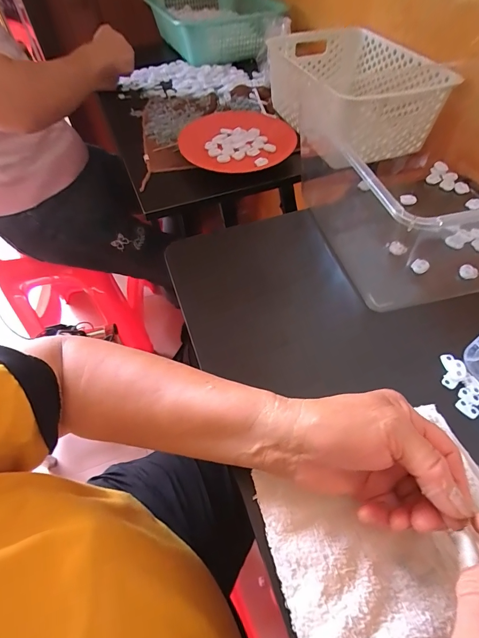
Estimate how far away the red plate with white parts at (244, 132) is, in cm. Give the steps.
Edge pixels: (178, 141), (297, 141)
Real size ≈ 20.9 cm
Apparent size = 297 − 178 = 119 px
Focal length ≈ 340 px
Depth = focal length × real size / apparent size = 340 × 20.9 / 119 = 59.7 cm
